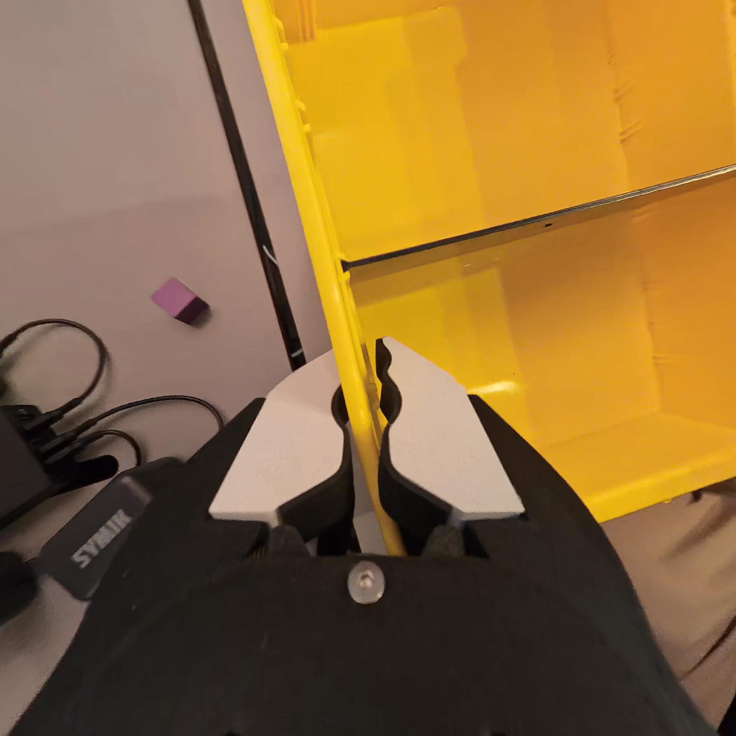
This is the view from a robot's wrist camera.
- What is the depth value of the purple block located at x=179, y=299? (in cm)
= 24.4
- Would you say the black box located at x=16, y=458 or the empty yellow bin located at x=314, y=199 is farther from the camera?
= black box
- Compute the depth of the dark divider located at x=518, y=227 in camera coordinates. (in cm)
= 13.6
